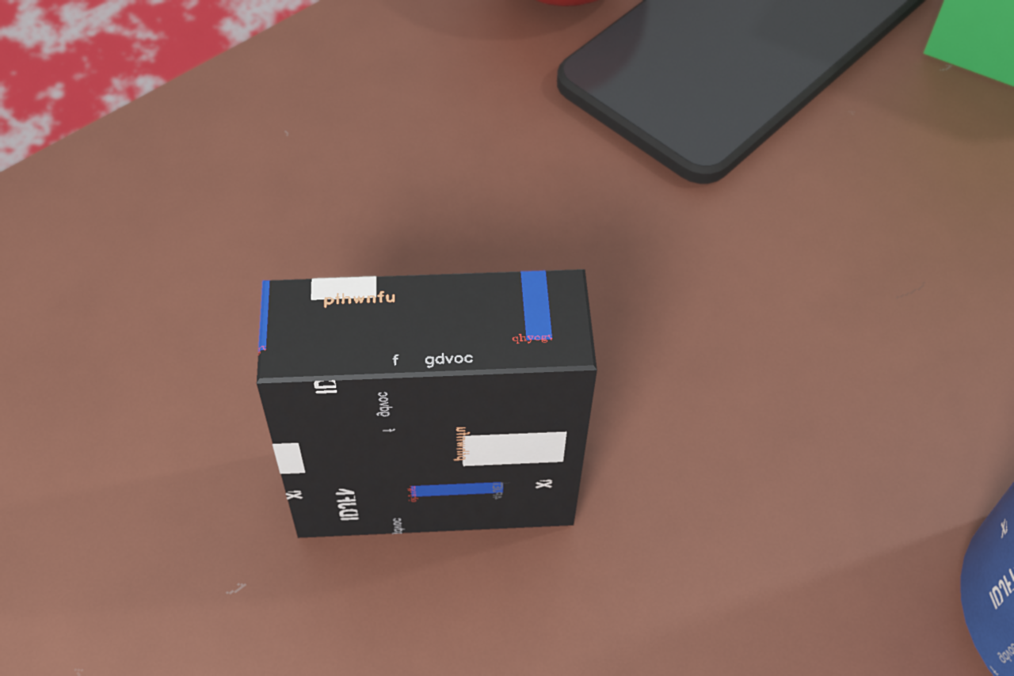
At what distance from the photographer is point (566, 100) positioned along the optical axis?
0.43m

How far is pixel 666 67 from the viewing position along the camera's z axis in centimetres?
43.2

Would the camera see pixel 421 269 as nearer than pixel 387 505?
No

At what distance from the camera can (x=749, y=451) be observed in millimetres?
358

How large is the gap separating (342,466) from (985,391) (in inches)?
7.56

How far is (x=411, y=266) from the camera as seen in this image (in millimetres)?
393

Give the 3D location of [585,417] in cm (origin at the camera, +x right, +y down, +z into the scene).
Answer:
(1.8, 1.9, 29.5)

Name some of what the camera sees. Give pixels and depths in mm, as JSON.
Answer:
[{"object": "box", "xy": [428, 399], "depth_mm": 284}]

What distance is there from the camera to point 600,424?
36.2cm

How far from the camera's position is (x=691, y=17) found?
0.45 m

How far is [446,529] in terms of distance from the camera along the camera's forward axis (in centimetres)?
34.1

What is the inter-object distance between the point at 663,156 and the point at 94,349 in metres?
0.19

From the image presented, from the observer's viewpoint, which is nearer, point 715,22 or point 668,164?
point 668,164

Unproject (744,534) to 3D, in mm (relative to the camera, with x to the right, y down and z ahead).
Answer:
(64, 53, 344)

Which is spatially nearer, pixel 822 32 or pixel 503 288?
pixel 503 288

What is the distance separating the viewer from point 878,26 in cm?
44.7

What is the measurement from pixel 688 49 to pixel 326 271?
15.0 centimetres

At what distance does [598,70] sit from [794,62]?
0.224ft
